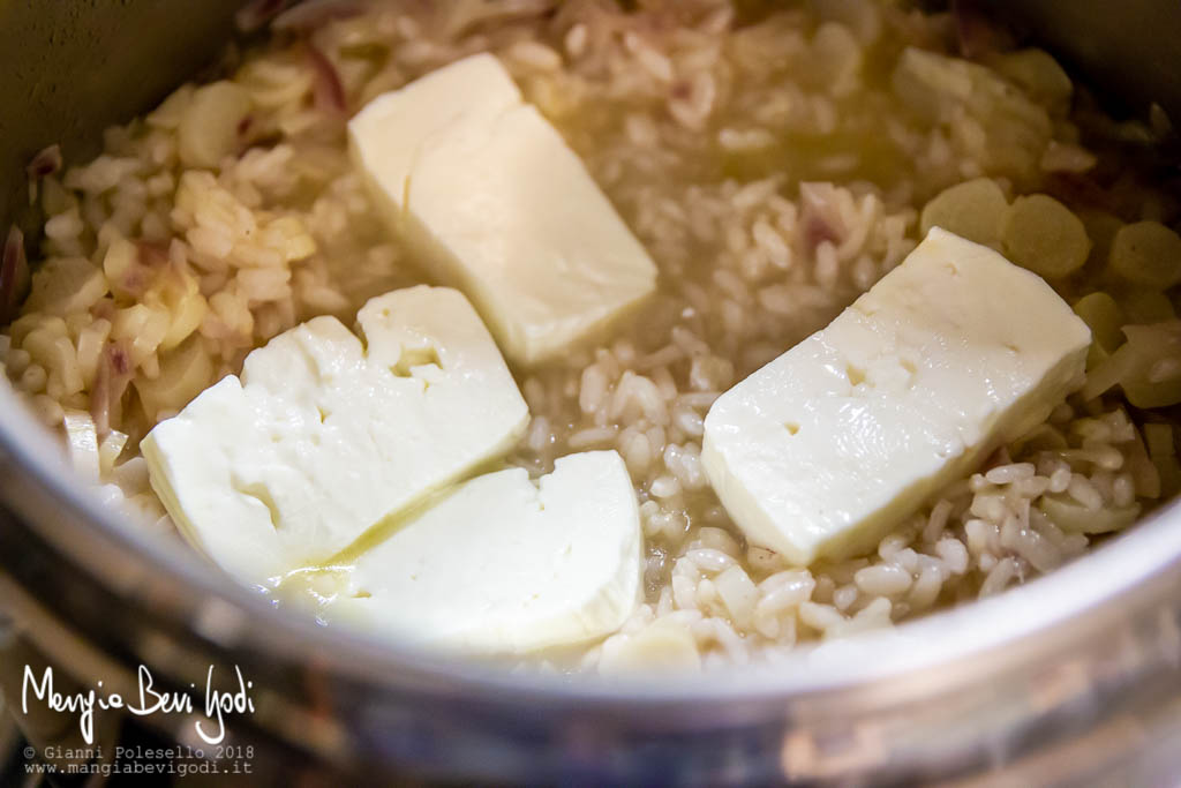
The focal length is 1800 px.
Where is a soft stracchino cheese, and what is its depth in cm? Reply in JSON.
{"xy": [336, 432], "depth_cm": 26.6}
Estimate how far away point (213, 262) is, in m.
0.28
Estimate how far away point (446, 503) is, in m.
0.26
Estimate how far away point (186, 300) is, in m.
0.28
